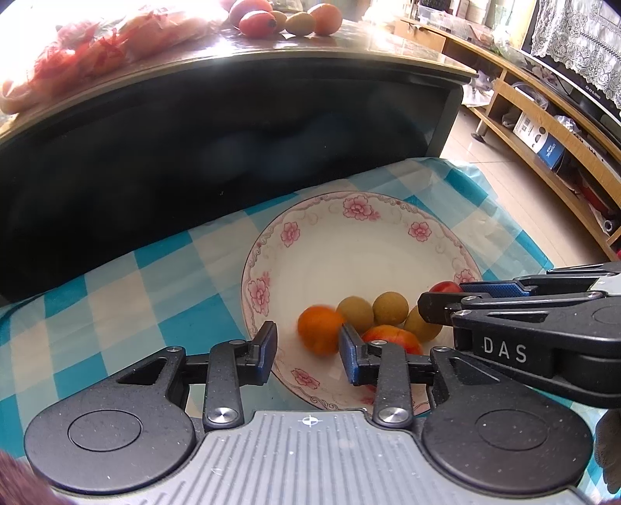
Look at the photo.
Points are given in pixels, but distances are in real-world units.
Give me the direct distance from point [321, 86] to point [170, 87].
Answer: I'd say 11.0 cm.
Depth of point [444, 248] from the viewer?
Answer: It's 21.2 cm away.
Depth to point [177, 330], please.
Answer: Around 18.3 cm.
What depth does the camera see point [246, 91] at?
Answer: About 17.0 cm.
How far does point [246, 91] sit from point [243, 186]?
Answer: Somewhere around 8.3 cm.
